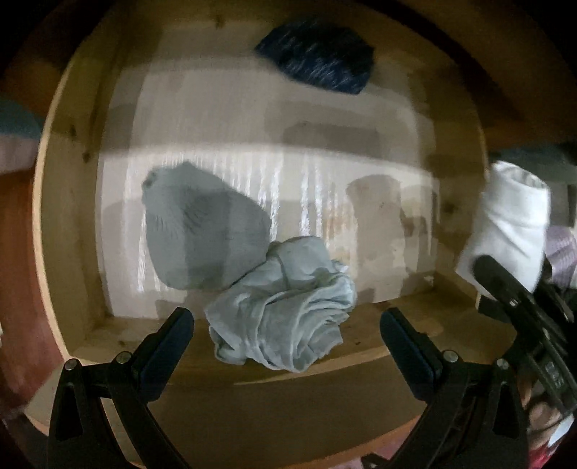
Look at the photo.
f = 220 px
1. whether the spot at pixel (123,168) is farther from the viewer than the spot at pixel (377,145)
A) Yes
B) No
B
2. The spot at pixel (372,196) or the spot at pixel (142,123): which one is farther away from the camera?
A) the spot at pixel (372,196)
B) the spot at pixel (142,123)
A
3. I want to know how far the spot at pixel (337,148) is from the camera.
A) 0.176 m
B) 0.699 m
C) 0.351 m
A
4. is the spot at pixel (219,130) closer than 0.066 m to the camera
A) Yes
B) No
B
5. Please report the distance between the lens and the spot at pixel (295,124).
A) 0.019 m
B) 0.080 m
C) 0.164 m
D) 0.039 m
C
